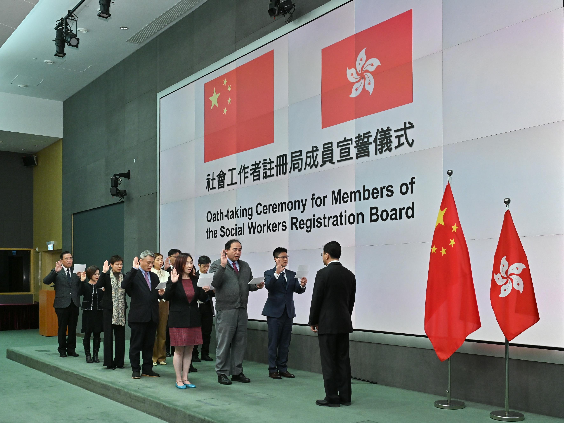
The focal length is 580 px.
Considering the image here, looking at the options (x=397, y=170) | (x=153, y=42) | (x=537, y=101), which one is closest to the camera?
(x=537, y=101)

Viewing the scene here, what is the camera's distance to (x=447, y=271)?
15.9 feet

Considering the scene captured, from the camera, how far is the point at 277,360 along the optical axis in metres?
7.10

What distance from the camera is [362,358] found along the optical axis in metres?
6.34

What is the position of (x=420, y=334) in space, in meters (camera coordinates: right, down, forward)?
(1.36, 1.21, 5.67)

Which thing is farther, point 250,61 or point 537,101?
point 250,61

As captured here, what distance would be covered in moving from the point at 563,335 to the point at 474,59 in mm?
2584

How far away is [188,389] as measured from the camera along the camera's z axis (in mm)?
5724

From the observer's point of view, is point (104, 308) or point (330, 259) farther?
point (104, 308)

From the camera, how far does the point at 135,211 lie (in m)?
11.3

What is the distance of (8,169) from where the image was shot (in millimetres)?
16672

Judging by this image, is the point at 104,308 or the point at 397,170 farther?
the point at 104,308

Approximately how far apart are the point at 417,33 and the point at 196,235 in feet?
16.3

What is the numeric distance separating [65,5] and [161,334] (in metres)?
6.03

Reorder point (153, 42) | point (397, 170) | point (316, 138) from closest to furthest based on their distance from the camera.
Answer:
point (397, 170) < point (316, 138) < point (153, 42)

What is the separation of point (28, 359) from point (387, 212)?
5.80 metres

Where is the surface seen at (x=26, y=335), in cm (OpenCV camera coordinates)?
(-584, 283, 1334)

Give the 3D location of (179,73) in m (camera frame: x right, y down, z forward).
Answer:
(-1.80, -2.41, 10.17)

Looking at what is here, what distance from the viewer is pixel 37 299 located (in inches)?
655

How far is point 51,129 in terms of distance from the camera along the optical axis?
14.8m

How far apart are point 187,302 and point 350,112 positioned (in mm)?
2830

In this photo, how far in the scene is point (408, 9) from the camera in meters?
6.06

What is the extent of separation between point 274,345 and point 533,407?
2.75m
